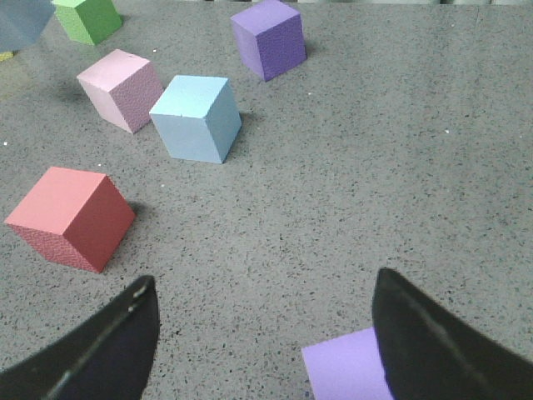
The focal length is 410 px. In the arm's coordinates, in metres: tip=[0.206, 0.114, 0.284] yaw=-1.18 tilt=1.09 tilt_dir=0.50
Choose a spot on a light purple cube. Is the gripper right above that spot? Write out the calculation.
Light purple cube: at (267, 29)
Going straight down, the gripper lands: below the picture
Error right in the picture: about -0.021 m
Error up in the picture: about 0.373 m
Picture right, in the arm's axes = (cos(yaw), sin(yaw)) = (cos(-1.18), sin(-1.18)) = (0.381, -0.925)
Picture up, in the arm's axes = (-sin(yaw), cos(yaw)) = (0.925, 0.381)
Move = error right * picture right + error up * picture up = -0.021 * (0.381, -0.925) + 0.373 * (0.925, 0.381) = (0.337, 0.162) m
Goal = tip + move = (0.206, 0.114) + (0.337, 0.162) = (0.543, 0.276) m
Distance to move = sqrt(0.337^2 + 0.162^2) = 0.374 m
Lined up (within 0.02 m)? 0.374 >= 0.02, so no
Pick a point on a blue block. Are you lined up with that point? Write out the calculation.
Blue block: at (195, 114)
Going straight down, the gripper lands: below the picture
Error right in the picture: about -0.090 m
Error up in the picture: about 0.245 m
Picture right, in the arm's axes = (cos(yaw), sin(yaw)) = (cos(-1.18), sin(-1.18)) = (0.381, -0.925)
Picture up, in the arm's axes = (-sin(yaw), cos(yaw)) = (0.925, 0.381)
Move = error right * picture right + error up * picture up = -0.090 * (0.381, -0.925) + 0.245 * (0.925, 0.381) = (0.192, 0.177) m
Goal = tip + move = (0.206, 0.114) + (0.192, 0.177) = (0.398, 0.291) m
Distance to move = sqrt(0.192^2 + 0.177^2) = 0.261 m
Lined up (within 0.02 m)? 0.261 >= 0.02, so no
